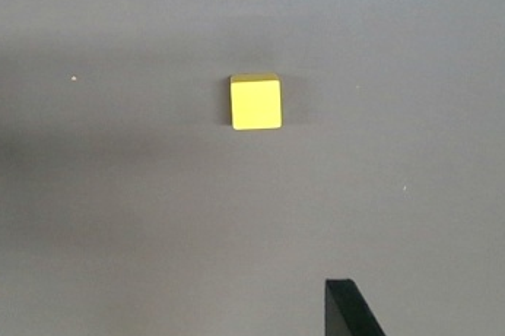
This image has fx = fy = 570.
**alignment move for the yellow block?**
0.076 meters to the right, then 0.006 meters up

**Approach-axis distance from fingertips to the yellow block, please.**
0.415 meters

